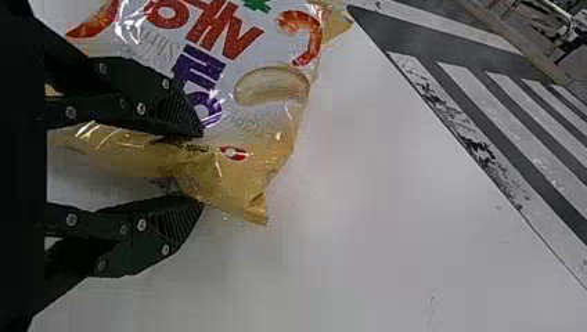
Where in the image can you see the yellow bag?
(222, 170)

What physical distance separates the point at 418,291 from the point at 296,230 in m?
0.107

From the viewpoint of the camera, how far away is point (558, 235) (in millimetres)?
1854

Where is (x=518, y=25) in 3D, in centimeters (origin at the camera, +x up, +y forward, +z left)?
(277.1, 592.1, -437.7)

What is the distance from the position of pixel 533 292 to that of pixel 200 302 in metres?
0.305

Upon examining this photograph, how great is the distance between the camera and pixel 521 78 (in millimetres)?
4056

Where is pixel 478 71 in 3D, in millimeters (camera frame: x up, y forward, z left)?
(1084, 3451, -2083)

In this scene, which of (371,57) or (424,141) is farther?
(371,57)

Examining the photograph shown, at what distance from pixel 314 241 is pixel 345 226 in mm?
32

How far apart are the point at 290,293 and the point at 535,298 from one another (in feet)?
0.796

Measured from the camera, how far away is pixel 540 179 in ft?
7.469

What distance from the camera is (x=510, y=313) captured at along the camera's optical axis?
25.7 centimetres

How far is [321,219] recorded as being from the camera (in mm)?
247

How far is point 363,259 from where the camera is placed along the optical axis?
0.770ft

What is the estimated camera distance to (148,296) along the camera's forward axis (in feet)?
0.608

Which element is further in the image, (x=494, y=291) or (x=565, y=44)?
(x=565, y=44)

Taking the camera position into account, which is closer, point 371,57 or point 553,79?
point 371,57

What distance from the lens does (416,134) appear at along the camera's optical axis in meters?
0.388
